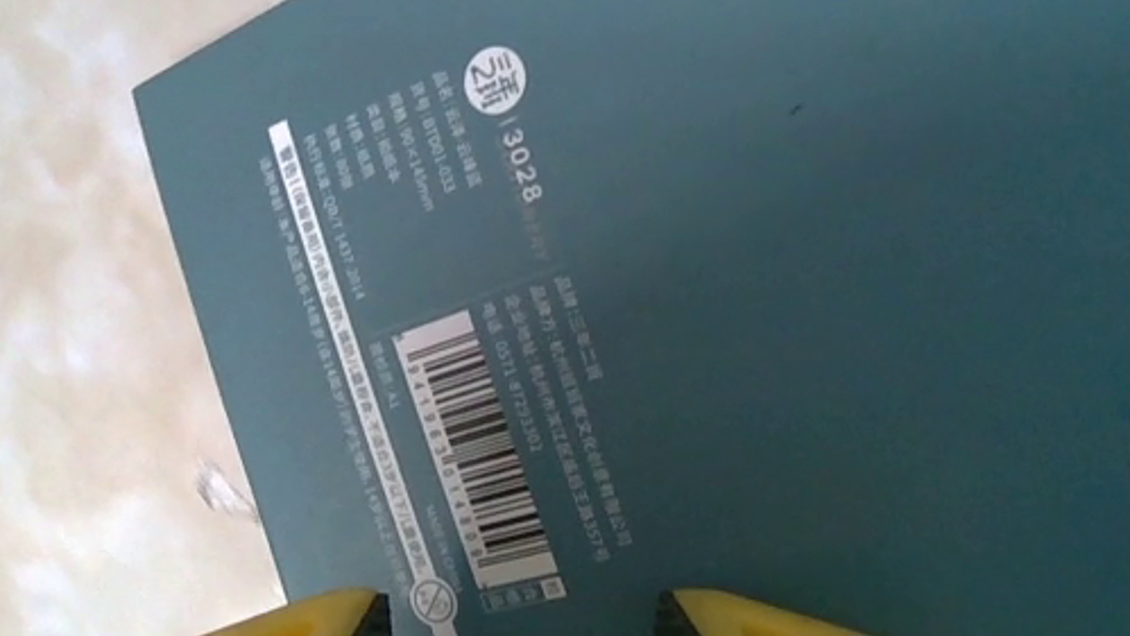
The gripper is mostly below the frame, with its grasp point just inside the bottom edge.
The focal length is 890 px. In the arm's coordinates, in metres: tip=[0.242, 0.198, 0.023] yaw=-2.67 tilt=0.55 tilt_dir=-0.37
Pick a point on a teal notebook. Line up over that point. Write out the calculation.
Teal notebook: at (820, 200)
Going straight down, the gripper lands at: (552, 609)
Error right in the image ≈ 0.028 m
Error up in the image ≈ 0.045 m
Image right, in the arm's axes = (cos(yaw), sin(yaw)) = (cos(-2.67), sin(-2.67)) = (-0.891, -0.454)
Image up, in the arm's axes = (-sin(yaw), cos(yaw)) = (0.454, -0.891)
Move = error right × image right + error up × image up = 0.028 × (-0.891, -0.454) + 0.045 × (0.454, -0.891) = (-0.005, -0.053) m
Target = tip + move = (0.242, 0.198) + (-0.005, -0.053) = (0.237, 0.145) m
Length of the move = √((-0.005)² + (-0.053)²) = 0.053 m
Lined up to begin with (within 0.02 m)? 0.053 ≥ 0.02, so no
